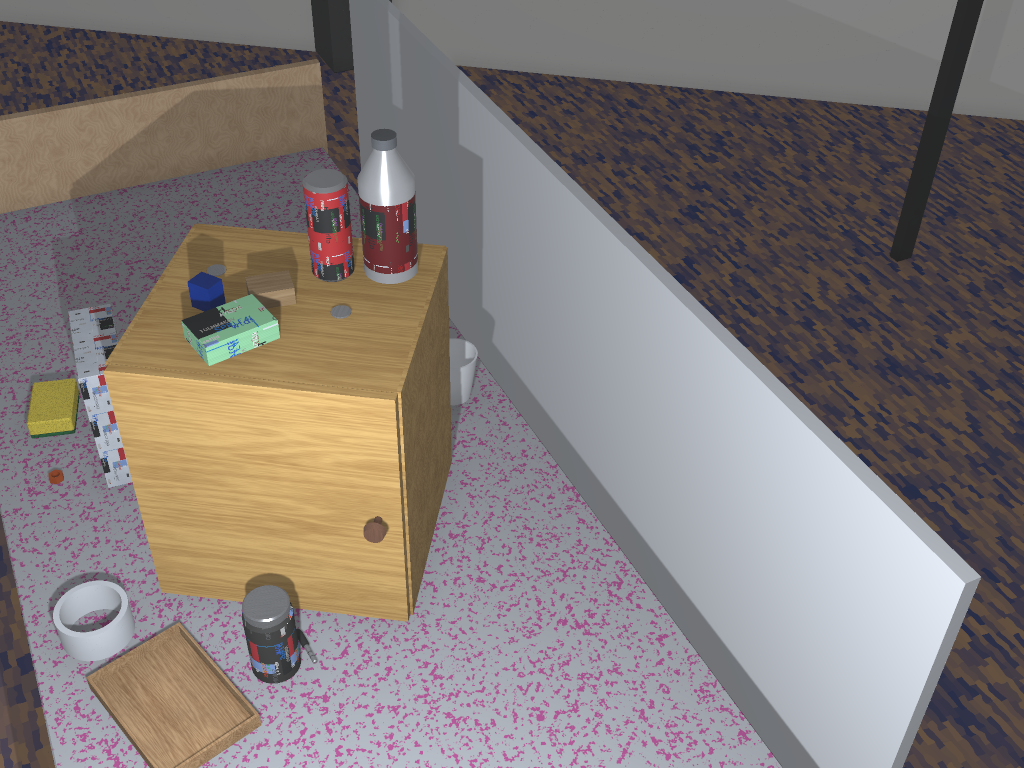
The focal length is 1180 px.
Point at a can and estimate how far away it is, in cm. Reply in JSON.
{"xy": [328, 224], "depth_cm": 140.4}
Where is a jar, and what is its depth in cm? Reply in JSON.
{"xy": [271, 634], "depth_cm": 139.4}
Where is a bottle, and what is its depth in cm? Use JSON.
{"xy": [388, 212], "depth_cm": 139.6}
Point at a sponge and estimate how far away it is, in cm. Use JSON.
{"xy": [53, 408], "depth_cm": 180.1}
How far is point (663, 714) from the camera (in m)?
1.436
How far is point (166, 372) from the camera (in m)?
1.321
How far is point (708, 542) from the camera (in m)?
1.593
